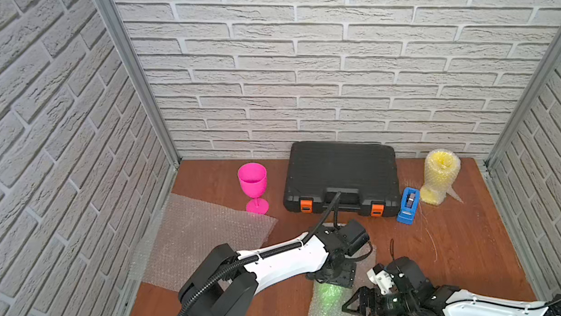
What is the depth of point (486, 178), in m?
1.22
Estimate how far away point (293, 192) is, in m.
1.04
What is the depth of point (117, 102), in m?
0.91
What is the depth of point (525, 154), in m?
1.08
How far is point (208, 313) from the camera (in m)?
0.48
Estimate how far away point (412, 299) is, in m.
0.69
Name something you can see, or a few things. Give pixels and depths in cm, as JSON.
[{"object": "yellow plastic wine glass", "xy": [443, 166], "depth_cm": 101.2}, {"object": "blue tape dispenser", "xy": [411, 197], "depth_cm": 105.4}, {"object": "pink plastic wine glass", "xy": [251, 175], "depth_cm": 99.1}, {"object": "black plastic tool case", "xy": [364, 179], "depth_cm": 107.3}]
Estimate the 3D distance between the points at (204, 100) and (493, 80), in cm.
91.3
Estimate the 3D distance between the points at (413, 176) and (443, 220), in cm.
19.7
